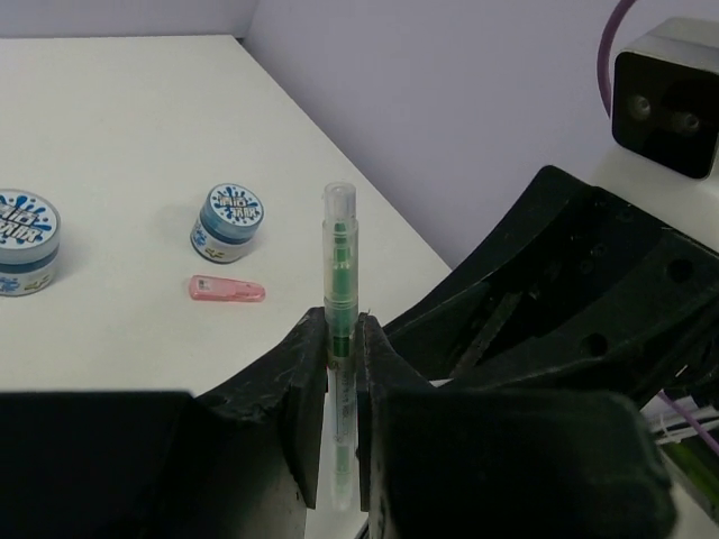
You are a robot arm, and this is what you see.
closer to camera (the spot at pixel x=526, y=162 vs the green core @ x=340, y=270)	The green core @ x=340, y=270
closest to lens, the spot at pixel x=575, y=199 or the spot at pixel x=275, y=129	The spot at pixel x=575, y=199
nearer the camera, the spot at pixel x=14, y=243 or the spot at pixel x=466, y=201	The spot at pixel x=14, y=243
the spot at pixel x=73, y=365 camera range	0.377 meters
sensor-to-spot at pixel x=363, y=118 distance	0.778 meters
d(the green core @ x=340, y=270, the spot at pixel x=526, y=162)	0.621 meters
